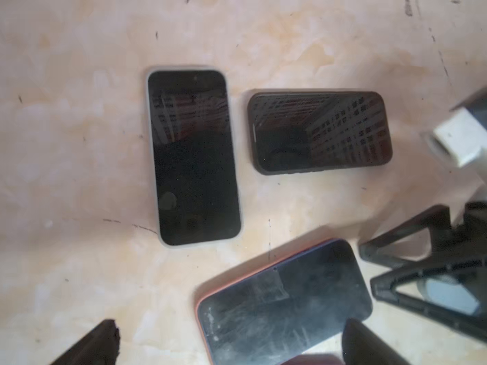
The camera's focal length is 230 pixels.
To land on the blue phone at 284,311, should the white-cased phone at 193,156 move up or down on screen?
down
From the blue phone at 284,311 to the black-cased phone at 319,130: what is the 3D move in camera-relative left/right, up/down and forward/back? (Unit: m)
right by 0.040, then up by 0.156, then forward by 0.023
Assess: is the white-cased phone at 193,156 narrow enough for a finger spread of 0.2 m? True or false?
true
